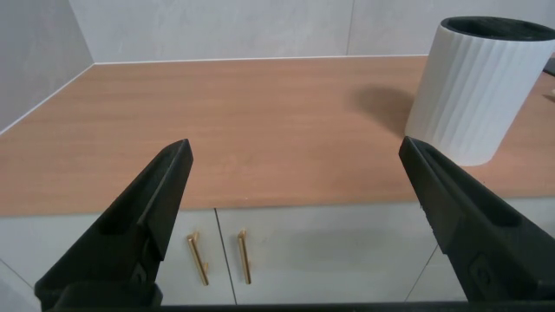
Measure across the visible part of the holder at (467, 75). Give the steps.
Actual span: about 14.6 cm
Edges: (429, 54), (522, 105)
Span in the image = sqrt((522 - 429)^2 + (105 - 54)^2) = 106 px
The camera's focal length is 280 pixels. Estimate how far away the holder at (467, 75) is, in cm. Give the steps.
Distance from the camera = focal length * actual span / span in the image = 280 * 14.6 / 106 = 38.6 cm
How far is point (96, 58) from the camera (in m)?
0.842
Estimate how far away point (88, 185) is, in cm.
42.3
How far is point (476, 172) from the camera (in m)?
0.442
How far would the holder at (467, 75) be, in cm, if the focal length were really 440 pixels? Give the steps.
Distance from the camera = focal length * actual span / span in the image = 440 * 14.6 / 106 = 60.6 cm
